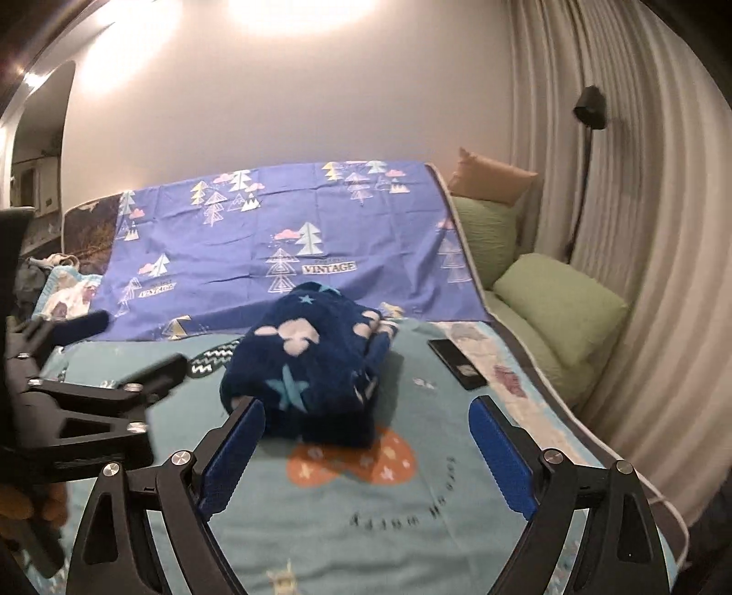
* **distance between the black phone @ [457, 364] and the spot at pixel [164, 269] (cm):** 95.2
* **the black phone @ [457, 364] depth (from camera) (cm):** 55.3
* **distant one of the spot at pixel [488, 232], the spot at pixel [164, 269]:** spot at pixel [488, 232]
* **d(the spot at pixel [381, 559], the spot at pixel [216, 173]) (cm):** 137.8
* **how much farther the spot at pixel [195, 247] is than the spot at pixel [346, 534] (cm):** 63.7
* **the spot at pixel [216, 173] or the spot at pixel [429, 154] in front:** spot at pixel [216, 173]
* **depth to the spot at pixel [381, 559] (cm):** 19.0
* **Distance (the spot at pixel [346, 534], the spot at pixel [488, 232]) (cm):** 119.4
